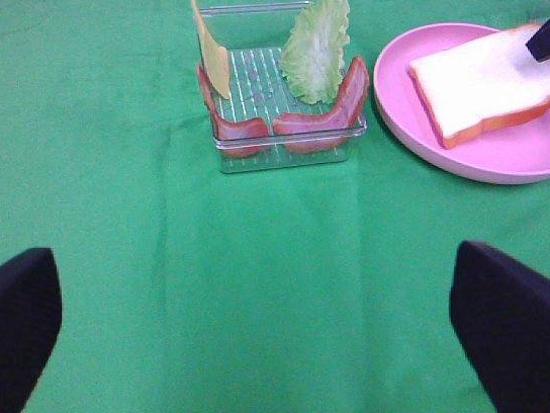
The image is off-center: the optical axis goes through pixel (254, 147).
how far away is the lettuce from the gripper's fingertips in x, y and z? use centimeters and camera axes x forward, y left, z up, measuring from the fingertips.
[37.5, -5.7, 11.6]
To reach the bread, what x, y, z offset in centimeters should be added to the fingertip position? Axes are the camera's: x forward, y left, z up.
[37.5, -22.7, 9.4]
